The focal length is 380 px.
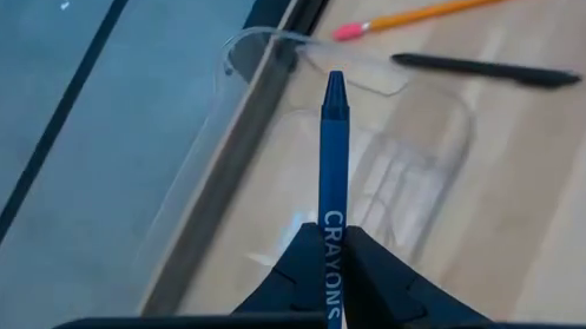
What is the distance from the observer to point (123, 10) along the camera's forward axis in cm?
165.4

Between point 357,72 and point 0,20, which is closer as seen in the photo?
point 357,72

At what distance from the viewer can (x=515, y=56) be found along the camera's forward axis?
1.014 ft

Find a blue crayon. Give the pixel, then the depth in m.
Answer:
(333, 165), 0.101 m

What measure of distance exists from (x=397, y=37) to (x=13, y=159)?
5.869 feet

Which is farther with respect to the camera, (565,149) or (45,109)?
(45,109)

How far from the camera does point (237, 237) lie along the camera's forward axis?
0.334 m

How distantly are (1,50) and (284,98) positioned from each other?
2032 mm

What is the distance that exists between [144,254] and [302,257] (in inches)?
11.31

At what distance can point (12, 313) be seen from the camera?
54.86 inches

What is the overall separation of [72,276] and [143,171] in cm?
45.0

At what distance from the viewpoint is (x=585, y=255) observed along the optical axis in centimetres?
26.0

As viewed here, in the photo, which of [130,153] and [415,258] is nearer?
[415,258]

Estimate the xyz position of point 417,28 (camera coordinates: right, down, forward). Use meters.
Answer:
(0.111, -0.120, 0.338)

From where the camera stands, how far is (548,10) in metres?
0.311

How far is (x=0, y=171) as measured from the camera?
5.293 feet

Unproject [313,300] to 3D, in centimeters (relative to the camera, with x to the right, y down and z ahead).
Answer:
(0.3, 2.3, 6.3)

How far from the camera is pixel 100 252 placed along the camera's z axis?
1.355 m
